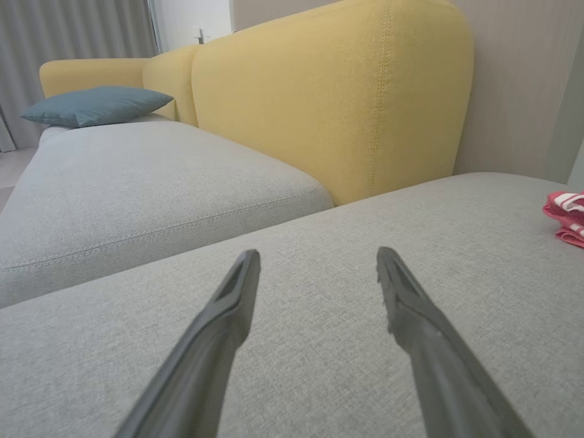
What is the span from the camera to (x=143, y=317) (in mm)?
208

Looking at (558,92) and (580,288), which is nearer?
(580,288)

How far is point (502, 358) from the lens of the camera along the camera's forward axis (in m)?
0.151

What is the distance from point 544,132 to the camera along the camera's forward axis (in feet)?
1.803

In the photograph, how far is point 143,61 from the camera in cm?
233.4

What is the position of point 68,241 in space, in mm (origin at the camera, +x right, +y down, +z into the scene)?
(-289, 30, 399)

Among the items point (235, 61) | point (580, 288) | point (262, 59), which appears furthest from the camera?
point (235, 61)

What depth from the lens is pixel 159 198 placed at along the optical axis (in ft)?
1.593

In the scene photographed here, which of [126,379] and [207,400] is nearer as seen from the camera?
[207,400]

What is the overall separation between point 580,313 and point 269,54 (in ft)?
2.607

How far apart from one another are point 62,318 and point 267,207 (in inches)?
13.11

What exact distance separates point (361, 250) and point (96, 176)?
52.8cm

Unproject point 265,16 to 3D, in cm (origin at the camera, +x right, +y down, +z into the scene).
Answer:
(-11.4, -89.2, 133.5)

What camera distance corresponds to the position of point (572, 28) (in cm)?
47.6

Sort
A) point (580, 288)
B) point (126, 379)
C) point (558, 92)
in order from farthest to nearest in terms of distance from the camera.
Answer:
point (558, 92) > point (580, 288) > point (126, 379)

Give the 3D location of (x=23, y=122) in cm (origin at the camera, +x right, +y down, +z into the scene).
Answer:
(-236.6, -85.1, 273.7)

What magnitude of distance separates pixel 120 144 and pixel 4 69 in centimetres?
282.3

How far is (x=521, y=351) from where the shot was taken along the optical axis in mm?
154

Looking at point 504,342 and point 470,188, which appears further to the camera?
point 470,188

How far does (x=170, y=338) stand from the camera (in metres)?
0.184

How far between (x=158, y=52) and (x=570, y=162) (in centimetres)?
336.9

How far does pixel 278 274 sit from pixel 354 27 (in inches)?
19.34

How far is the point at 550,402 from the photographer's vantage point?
0.419 feet
